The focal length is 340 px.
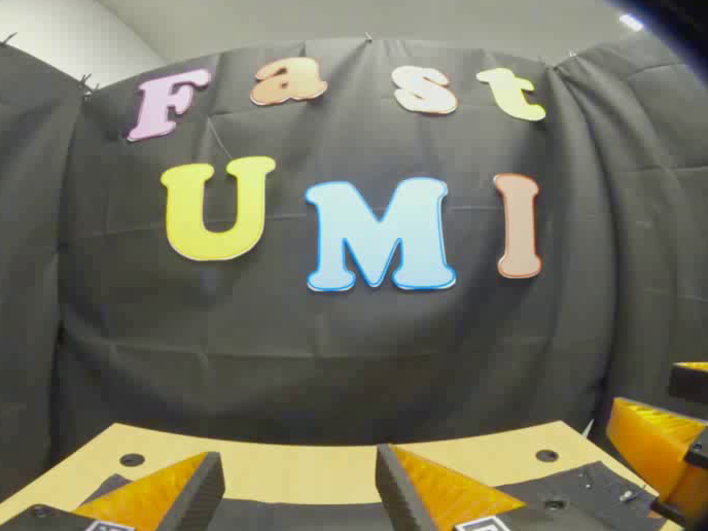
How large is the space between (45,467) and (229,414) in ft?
3.055

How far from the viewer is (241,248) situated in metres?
0.847

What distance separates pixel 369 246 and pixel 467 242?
0.877ft

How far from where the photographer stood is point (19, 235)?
703mm

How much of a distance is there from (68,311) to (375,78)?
137.4 centimetres

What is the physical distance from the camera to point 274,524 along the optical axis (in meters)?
0.350

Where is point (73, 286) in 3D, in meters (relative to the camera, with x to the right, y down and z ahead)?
(-0.960, 0.053, 0.833)

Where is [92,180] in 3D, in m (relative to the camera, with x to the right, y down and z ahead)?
(-0.916, -0.390, 0.878)

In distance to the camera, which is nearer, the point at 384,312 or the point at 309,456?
the point at 309,456

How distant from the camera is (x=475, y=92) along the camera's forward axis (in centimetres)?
89.9

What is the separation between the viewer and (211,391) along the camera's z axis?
0.799 meters

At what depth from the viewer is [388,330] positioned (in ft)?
2.719

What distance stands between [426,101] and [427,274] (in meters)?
0.607

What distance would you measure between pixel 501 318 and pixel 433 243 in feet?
0.999

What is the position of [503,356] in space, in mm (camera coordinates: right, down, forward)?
(435, 275, 835)

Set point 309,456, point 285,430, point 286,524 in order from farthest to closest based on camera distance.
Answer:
point 285,430, point 309,456, point 286,524

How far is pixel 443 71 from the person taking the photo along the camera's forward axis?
90.9cm

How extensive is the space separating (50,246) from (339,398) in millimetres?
1237

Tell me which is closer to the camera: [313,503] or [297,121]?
[313,503]

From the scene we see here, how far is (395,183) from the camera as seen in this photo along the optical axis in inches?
33.93

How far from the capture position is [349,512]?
397 millimetres

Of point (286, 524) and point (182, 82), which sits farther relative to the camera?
point (182, 82)

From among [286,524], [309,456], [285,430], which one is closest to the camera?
[286,524]
